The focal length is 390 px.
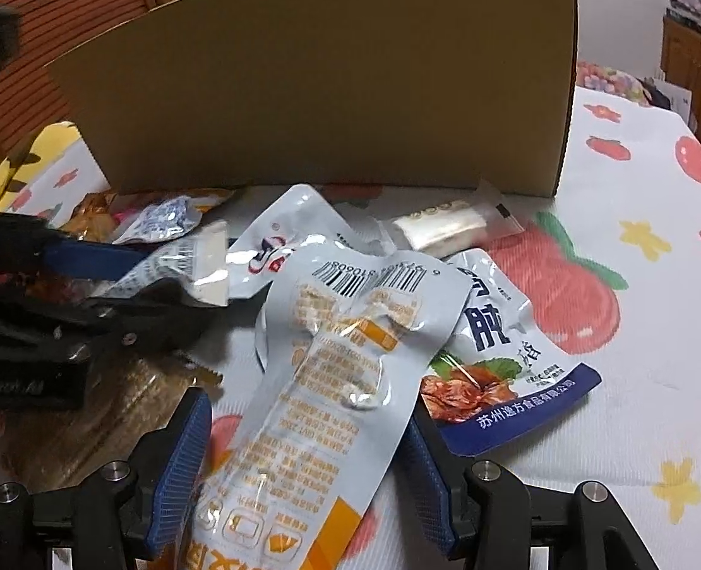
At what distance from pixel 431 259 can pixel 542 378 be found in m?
0.057

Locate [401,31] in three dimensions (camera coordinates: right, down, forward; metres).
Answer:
(0.025, -0.106, 0.139)

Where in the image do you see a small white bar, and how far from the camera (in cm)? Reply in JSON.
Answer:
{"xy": [443, 226], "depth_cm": 16.4}

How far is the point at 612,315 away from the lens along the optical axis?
136mm

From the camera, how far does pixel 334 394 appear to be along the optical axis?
4.21 inches

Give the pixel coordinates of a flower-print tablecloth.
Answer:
[657,359]

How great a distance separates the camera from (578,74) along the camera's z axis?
906 millimetres

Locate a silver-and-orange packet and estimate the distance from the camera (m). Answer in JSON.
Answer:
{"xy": [310, 447], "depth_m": 0.101}

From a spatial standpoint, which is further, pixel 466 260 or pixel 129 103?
pixel 129 103

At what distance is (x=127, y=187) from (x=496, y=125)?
0.249 metres

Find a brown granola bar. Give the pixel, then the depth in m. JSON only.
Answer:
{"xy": [108, 416], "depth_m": 0.114}

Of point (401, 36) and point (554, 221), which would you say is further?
point (554, 221)

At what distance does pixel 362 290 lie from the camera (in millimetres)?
133

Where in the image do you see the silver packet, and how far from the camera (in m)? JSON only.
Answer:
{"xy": [184, 264], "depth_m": 0.143}

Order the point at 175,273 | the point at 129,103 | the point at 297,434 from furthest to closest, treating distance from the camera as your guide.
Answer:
the point at 129,103 > the point at 175,273 > the point at 297,434

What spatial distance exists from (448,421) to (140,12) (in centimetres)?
129.4

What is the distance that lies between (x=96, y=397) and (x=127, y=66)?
0.576 feet

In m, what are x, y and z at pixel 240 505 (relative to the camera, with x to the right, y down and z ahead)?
(-0.029, 0.061, 0.092)

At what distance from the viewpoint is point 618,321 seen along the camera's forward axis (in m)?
0.133

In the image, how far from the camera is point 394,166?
0.648ft

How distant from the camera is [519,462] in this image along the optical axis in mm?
107

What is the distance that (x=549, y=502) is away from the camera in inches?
2.73
